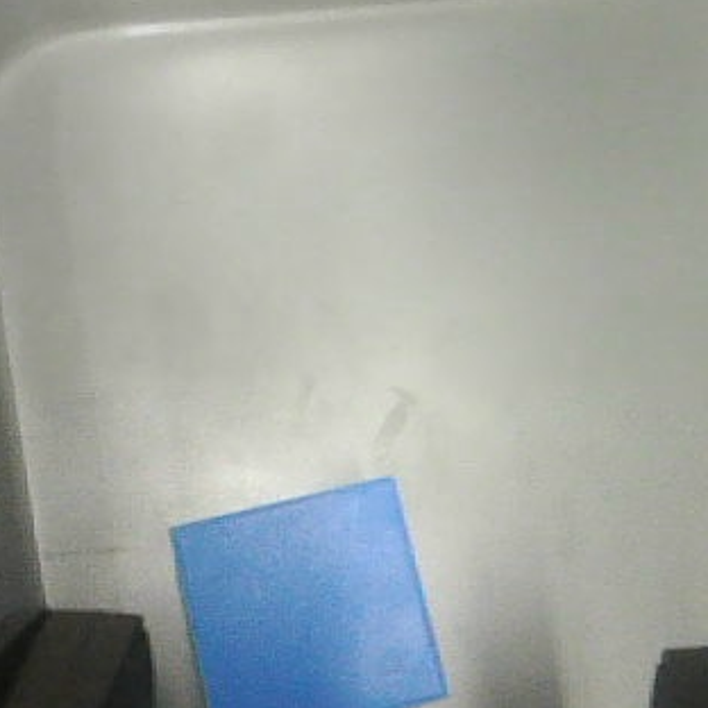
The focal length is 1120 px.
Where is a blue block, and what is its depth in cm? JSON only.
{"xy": [305, 613], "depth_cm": 16.6}
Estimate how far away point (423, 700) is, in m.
0.166
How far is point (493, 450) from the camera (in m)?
0.212
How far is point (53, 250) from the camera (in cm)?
20.6
